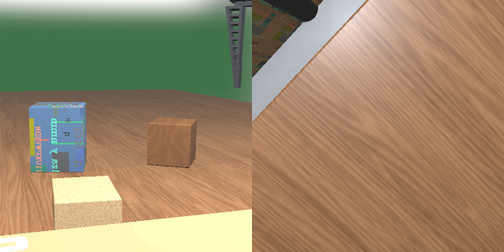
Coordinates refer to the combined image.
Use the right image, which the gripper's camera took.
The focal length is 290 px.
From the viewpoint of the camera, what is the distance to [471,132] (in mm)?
245

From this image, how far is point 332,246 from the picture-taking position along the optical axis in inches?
10.72

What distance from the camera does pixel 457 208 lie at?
0.848 ft

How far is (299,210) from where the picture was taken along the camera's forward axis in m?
0.27
